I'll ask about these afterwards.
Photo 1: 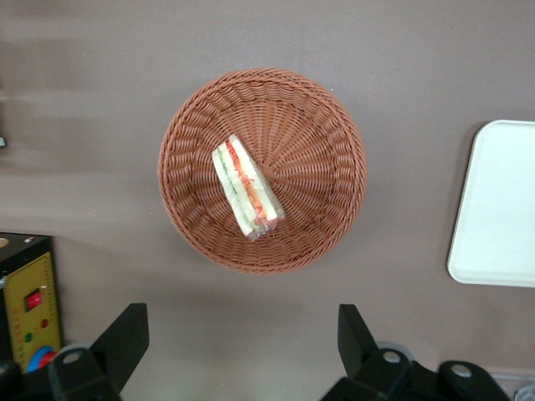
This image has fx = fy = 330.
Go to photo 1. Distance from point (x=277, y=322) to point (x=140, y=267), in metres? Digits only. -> 0.259
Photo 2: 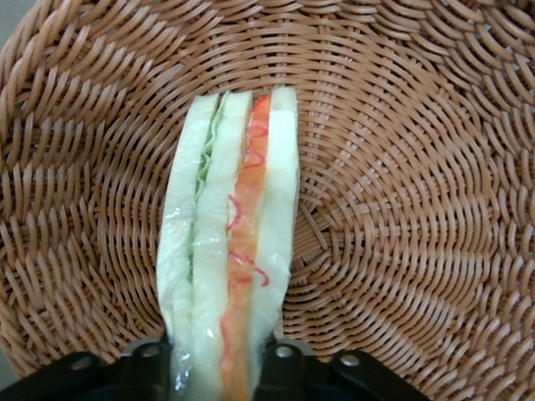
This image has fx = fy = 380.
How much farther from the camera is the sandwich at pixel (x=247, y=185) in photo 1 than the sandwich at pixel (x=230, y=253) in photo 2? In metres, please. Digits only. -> 0.290
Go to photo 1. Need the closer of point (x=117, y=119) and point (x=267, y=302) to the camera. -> point (x=117, y=119)
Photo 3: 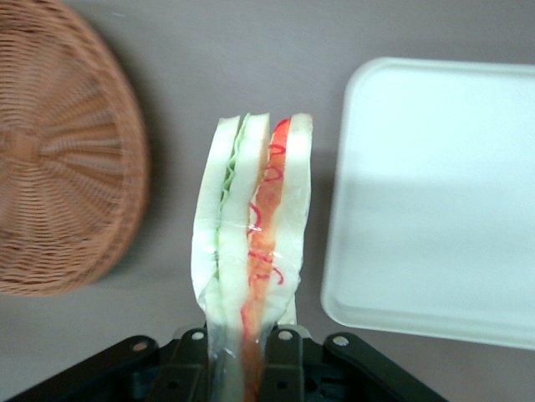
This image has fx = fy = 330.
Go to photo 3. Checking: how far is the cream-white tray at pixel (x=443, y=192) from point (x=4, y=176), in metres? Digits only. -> 0.448
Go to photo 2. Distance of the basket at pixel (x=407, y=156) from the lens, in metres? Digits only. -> 0.191
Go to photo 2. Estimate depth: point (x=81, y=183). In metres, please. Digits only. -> 0.202
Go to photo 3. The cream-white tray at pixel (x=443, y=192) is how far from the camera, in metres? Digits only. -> 0.309
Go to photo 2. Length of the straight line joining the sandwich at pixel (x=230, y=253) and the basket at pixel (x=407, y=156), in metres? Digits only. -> 0.110
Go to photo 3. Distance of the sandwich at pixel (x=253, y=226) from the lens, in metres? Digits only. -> 0.133
